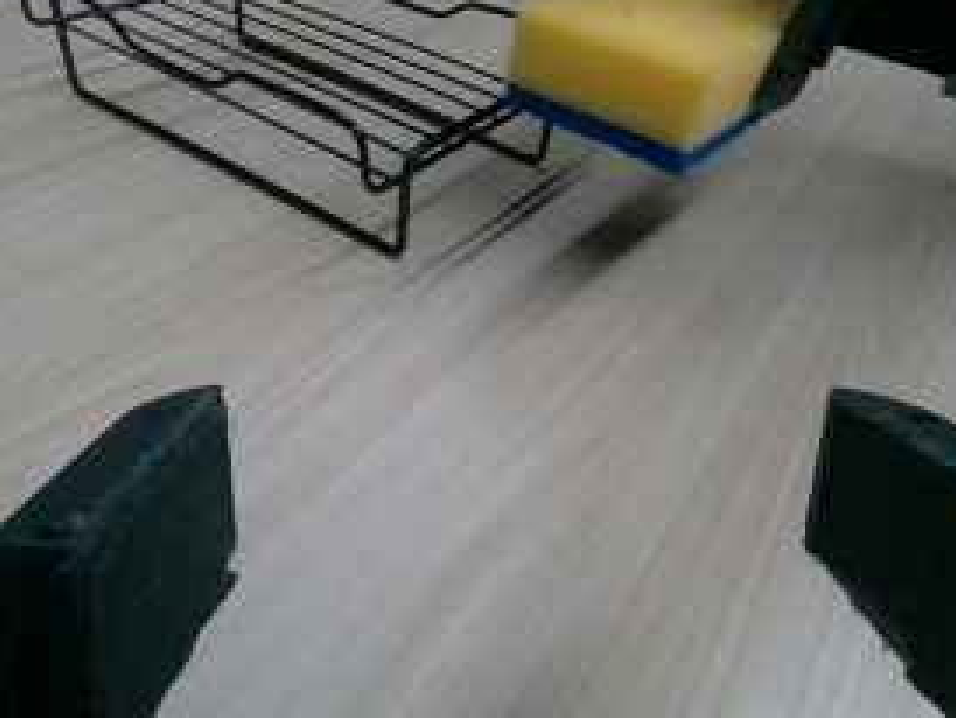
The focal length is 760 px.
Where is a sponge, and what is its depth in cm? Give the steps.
Position in the image: (642, 47)
Edge pixels: (515, 14), (752, 91)
Size in pixels = √((752 - 515)² + (91 - 14)²) = 249 px
Physical size ≈ 8.0 cm
Depth = focal length · physical size / size in pixels = 760 · 8.0 / 249 = 24.4 cm
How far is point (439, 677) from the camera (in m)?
0.177
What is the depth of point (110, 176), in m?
0.313
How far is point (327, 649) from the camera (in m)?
0.179
